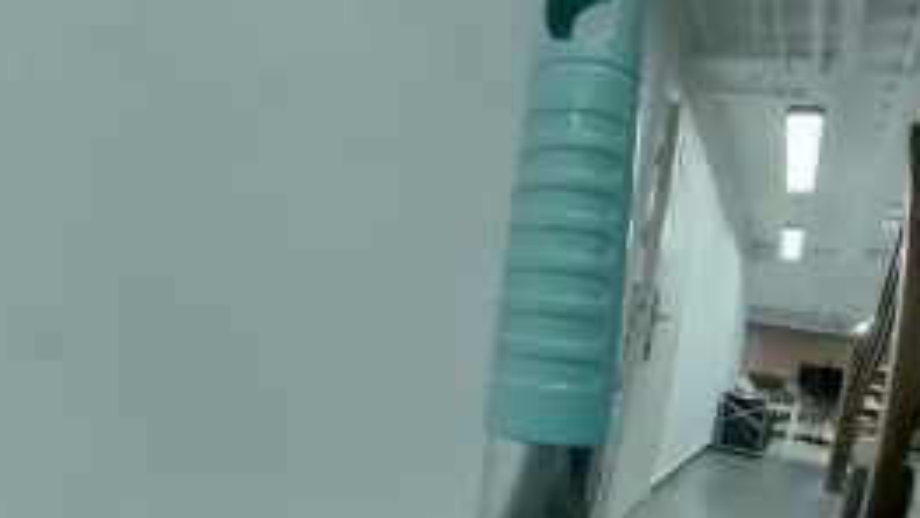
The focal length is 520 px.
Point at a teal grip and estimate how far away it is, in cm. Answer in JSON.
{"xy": [554, 369], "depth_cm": 9.4}
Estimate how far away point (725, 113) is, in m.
3.11
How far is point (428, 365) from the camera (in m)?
1.02
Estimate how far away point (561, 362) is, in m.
0.09
